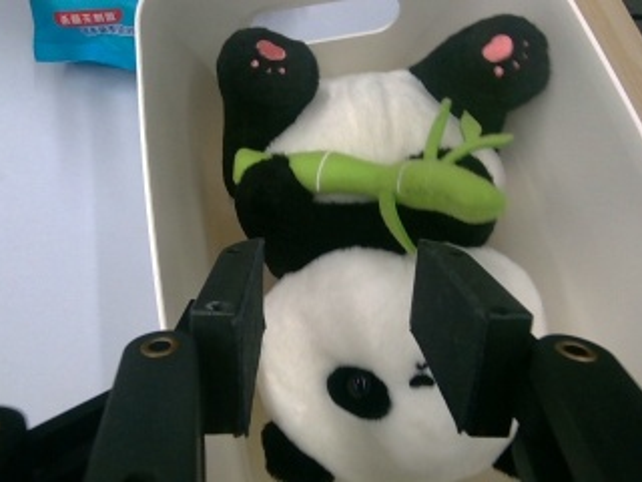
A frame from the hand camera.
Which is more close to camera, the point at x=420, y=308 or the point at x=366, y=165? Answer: the point at x=420, y=308
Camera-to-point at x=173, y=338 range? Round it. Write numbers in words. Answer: seven centimetres
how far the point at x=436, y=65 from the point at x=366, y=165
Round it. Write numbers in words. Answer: seven centimetres
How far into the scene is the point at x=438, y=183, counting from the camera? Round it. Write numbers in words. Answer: seventeen centimetres
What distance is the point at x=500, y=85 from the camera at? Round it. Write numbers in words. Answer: twenty centimetres
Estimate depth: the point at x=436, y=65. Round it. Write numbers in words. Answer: twenty-one centimetres
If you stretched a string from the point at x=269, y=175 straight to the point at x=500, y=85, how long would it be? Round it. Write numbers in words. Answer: eleven centimetres
